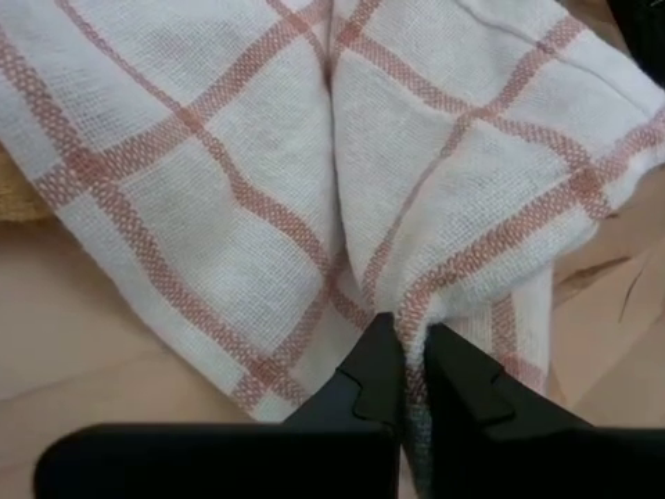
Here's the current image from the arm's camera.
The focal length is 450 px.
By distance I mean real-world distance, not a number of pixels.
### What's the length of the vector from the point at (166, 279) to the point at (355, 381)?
6.8 centimeters

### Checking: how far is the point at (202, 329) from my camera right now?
12.1 centimeters

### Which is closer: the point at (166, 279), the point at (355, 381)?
the point at (355, 381)

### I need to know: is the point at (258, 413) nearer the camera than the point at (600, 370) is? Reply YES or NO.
YES

